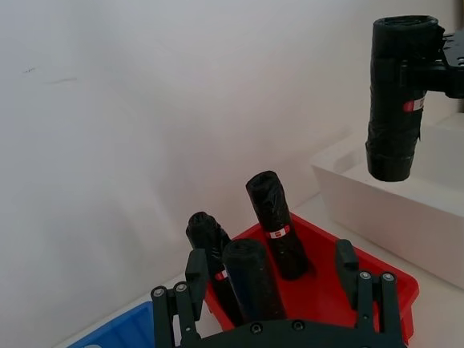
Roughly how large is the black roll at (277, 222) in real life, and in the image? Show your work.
Actual span ≈ 15.8 cm
Opposite edges: (259, 174), (298, 277)
Apparent span = sqrt((298 - 259)^2 + (277 - 174)^2) = 110 px
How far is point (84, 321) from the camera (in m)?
0.476
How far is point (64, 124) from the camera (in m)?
0.423
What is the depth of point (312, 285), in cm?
43.3
